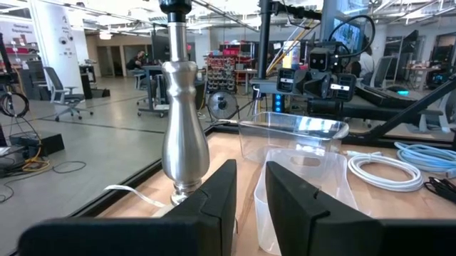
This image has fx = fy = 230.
Operator: Looking at the image, how far left or right of the fingertips is the polished metal baluster stem at pixel (184, 136) (cm)? Answer in a sentence.
Robot: The off-center distance of the polished metal baluster stem at pixel (184, 136) from the gripper centerline is 6.4 centimeters to the left.
Operator: What's the along-axis gap between the gripper tips and the polished metal baluster stem at pixel (184, 136) (cm)? Answer in a sentence.
Robot: Along the tool axis, the polished metal baluster stem at pixel (184, 136) sits beyond the tool tip by 15.1 centimeters.
